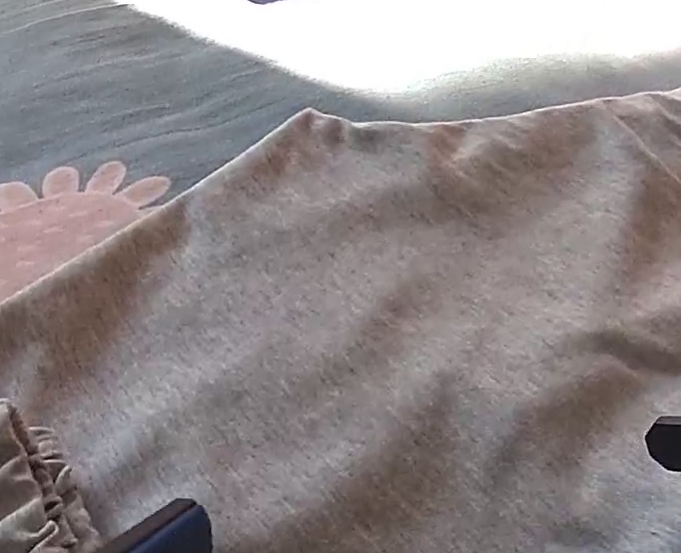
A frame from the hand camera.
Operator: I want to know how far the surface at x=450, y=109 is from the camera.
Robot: 41.7 centimetres
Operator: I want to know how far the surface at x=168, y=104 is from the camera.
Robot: 41.2 centimetres
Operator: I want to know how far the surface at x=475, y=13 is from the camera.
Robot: 51.8 centimetres
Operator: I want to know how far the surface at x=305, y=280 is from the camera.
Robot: 30.4 centimetres
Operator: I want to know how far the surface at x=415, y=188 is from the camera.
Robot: 34.3 centimetres
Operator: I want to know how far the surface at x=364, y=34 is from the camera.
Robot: 47.6 centimetres
